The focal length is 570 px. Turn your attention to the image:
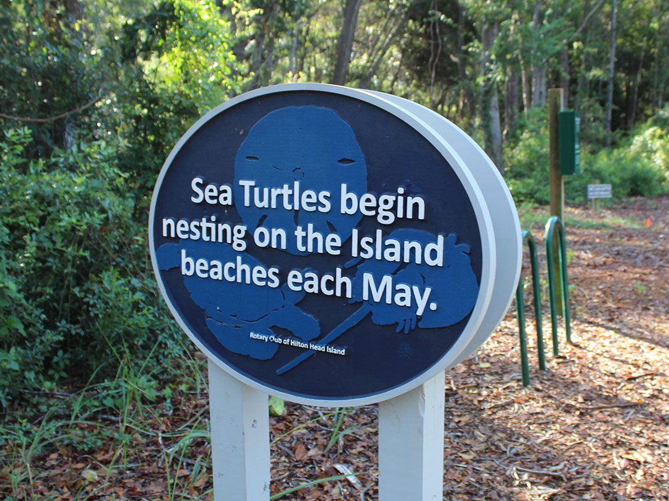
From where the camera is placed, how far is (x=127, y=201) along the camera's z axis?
3.69 m

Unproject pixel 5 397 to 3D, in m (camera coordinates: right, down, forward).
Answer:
(-1.81, 0.81, 3.13)

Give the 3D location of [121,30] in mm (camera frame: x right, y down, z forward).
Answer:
(-1785, -1840, 4759)

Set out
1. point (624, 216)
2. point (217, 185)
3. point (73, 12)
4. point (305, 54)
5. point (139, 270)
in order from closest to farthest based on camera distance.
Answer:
point (217, 185)
point (139, 270)
point (73, 12)
point (624, 216)
point (305, 54)

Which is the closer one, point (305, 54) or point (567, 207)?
point (567, 207)

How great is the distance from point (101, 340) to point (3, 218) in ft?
2.96

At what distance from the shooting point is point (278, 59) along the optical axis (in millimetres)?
14827

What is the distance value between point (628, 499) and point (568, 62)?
29.0 metres

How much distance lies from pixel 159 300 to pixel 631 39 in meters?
34.5

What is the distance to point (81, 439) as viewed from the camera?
9.34 feet

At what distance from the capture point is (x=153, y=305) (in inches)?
147

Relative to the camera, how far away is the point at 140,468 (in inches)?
107

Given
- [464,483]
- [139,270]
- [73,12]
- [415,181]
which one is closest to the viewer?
[415,181]

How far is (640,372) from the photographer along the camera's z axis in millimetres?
4025

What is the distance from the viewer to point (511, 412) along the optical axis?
11.2 feet

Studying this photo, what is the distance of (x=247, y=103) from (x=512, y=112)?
789 inches

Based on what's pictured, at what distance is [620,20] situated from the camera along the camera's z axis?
2795 centimetres

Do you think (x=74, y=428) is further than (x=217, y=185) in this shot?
Yes

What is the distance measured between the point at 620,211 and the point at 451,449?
11515mm

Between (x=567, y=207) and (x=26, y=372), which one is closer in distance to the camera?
(x=26, y=372)

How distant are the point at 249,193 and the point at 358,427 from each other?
1.83 metres

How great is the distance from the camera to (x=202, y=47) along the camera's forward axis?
438 centimetres

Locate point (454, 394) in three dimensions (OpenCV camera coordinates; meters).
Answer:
(0.76, 0.92, 3.64)
